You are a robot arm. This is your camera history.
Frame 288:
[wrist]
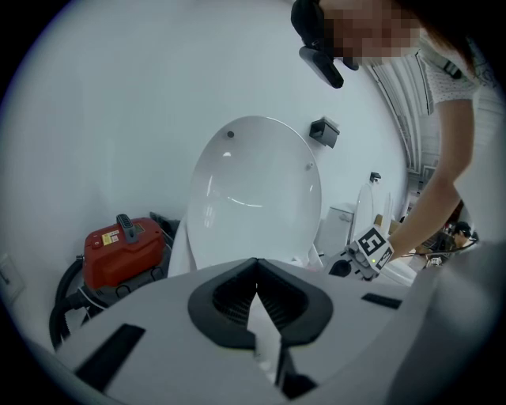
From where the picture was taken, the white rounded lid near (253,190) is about 29 cm away.
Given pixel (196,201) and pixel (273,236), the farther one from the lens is pixel (273,236).
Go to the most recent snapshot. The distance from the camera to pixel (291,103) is 57 cm.
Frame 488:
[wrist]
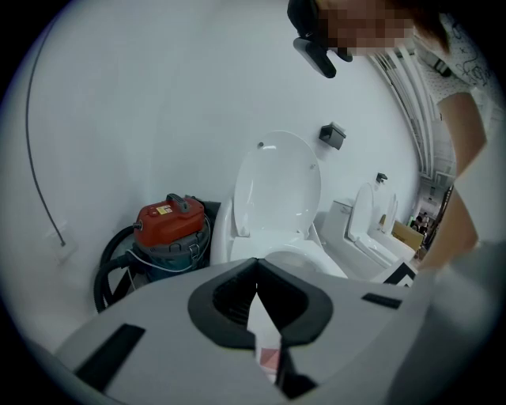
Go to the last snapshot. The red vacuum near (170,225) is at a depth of 36 cm.
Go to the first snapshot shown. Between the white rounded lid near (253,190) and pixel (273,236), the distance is 14 cm.
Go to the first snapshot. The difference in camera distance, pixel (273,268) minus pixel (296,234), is -25 cm.
